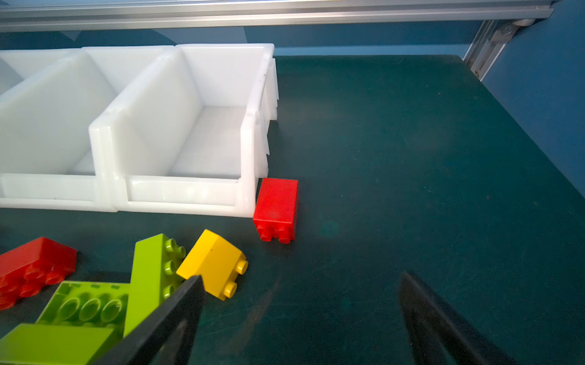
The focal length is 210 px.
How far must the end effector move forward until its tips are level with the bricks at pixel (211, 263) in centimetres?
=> 4.3 cm
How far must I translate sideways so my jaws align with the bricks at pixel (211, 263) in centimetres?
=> Left: 6.3 cm
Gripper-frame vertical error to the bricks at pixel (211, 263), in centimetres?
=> Down: 3.1 cm
